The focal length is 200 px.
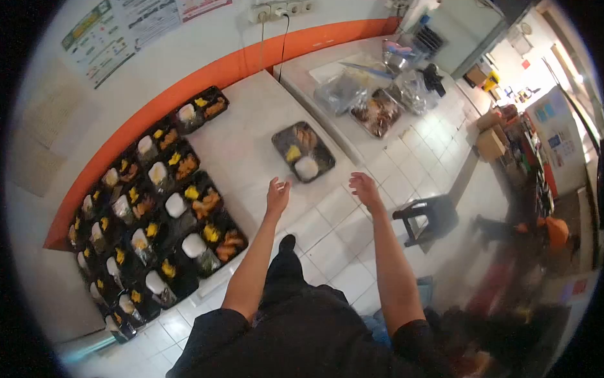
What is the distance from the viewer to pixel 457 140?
2.169 metres

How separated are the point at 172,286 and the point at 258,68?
43.80 inches

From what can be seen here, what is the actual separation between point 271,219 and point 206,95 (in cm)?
65.3

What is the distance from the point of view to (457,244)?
1.593 meters

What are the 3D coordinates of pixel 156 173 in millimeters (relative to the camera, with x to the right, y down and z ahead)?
(-582, -56, 636)

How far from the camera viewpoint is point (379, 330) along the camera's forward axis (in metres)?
0.361

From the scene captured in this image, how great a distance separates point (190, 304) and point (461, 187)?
2791 mm

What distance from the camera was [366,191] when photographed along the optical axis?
525mm

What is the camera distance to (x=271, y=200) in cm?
58.5

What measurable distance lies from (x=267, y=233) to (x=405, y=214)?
153.8 cm

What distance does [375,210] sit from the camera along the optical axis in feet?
1.637

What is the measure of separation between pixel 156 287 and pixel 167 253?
0.490 feet

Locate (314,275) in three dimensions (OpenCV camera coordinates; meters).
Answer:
(0.092, 0.690, 1.474)

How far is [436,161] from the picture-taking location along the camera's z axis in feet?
6.427

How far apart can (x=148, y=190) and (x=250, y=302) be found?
603 mm

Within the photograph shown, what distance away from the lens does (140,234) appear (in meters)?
0.570

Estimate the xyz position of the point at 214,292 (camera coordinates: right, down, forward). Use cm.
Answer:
(-31.6, 37.1, 59.1)

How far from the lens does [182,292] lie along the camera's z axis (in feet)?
1.889
